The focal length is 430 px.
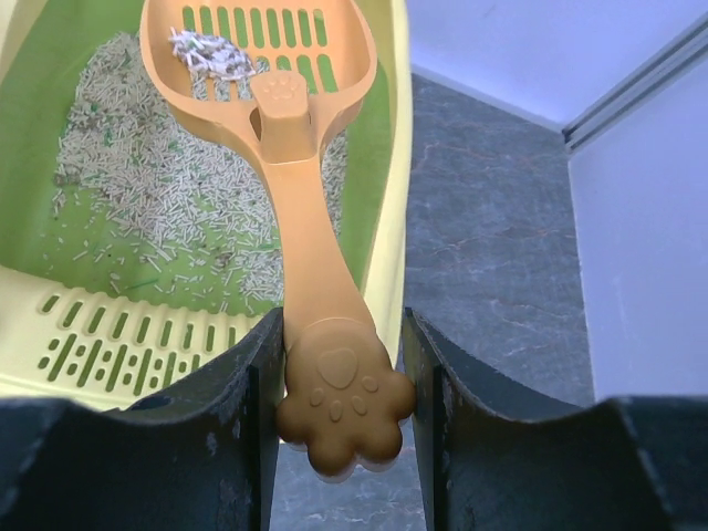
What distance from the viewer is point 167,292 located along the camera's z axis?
325 mm

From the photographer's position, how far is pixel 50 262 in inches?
12.00

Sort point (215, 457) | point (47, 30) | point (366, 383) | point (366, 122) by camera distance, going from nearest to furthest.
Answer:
point (215, 457), point (366, 383), point (47, 30), point (366, 122)

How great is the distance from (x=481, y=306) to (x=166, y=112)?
34.4cm

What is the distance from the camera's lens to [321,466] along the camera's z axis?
10.7 centimetres

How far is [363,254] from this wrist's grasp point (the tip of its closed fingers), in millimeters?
208

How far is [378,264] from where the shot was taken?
10.66 inches

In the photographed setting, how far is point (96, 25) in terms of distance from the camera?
0.346 meters

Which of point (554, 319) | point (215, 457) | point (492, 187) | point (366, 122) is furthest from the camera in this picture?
point (492, 187)

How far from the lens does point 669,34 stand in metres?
0.482

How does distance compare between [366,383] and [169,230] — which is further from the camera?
[169,230]

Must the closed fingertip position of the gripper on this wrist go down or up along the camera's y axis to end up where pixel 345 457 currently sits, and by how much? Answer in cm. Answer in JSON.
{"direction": "down", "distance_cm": 2.9}

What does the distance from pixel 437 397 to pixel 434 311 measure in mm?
320

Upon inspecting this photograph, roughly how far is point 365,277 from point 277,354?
15.5cm

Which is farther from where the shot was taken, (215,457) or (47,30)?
(47,30)

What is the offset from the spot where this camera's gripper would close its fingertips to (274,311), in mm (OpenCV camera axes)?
(-23, -3, -5)

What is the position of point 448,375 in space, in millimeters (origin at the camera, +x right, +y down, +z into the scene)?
(20, 23, 90)

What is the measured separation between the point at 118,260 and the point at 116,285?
0.065 feet

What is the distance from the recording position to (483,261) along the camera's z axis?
45.3 centimetres

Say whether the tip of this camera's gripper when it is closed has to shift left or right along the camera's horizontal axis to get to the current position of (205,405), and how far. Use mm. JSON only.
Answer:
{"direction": "left", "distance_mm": 22}

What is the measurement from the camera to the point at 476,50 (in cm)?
52.6

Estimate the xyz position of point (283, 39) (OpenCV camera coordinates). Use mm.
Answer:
(-36, -119, 225)

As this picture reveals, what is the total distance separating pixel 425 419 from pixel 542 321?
0.389 m

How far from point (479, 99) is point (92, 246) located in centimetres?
48.1

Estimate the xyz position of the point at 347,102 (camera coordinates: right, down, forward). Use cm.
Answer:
(-0.2, -6.8, 18.0)

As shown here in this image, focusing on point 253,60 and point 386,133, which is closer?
point 253,60

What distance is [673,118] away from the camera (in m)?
0.481
